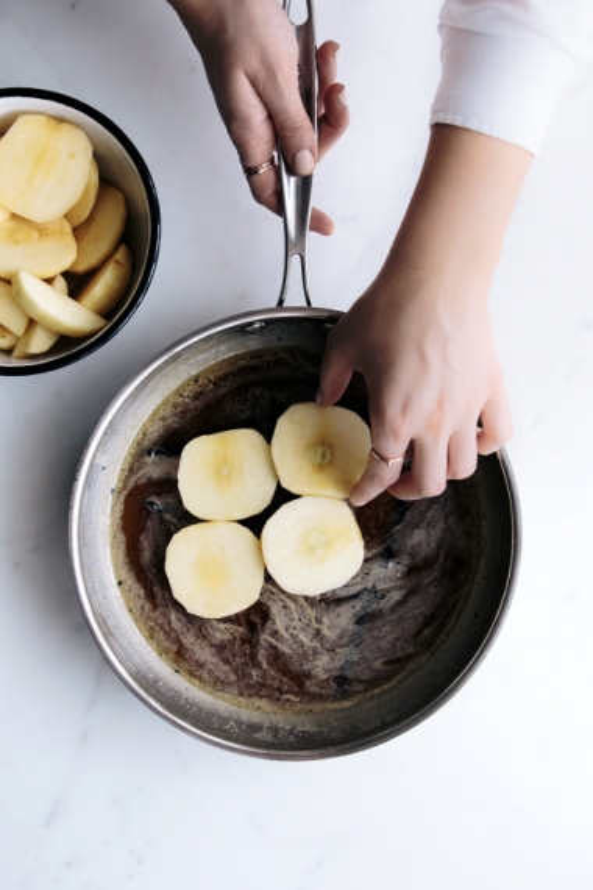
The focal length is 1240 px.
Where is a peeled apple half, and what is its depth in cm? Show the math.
Position in the image: (227, 475)
Edges: (180, 489), (272, 462)
Size in pixels = √((272 - 180)² + (489 - 462)²) = 96 px
Real size ≈ 6.1 cm
Depth = focal length × real size / size in pixels = 1240 × 6.1 / 96 = 78.8 cm
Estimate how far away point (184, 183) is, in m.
0.82
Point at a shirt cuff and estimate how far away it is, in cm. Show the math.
Position in the image: (500, 85)
Edges: (442, 71), (559, 97)
Size in pixels = √((559 - 442)² + (97 - 71)²) = 120 px
Real size ≈ 6.8 cm
Depth = focal length × real size / size in pixels = 1240 × 6.8 / 120 = 70.3 cm
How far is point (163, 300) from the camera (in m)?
0.82
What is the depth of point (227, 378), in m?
0.80
